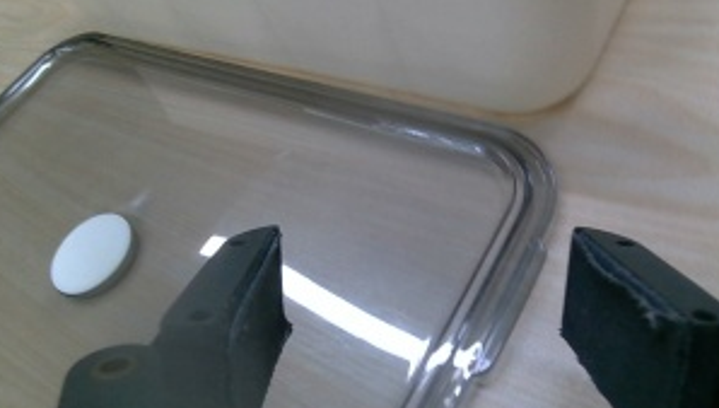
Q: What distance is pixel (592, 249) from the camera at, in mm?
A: 91 mm
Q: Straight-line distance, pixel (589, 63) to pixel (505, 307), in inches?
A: 3.4 in
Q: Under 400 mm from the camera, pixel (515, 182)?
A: yes
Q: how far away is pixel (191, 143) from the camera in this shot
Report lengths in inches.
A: 9.1 in
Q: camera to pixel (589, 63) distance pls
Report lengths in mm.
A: 170 mm
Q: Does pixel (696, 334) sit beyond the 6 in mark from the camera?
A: no
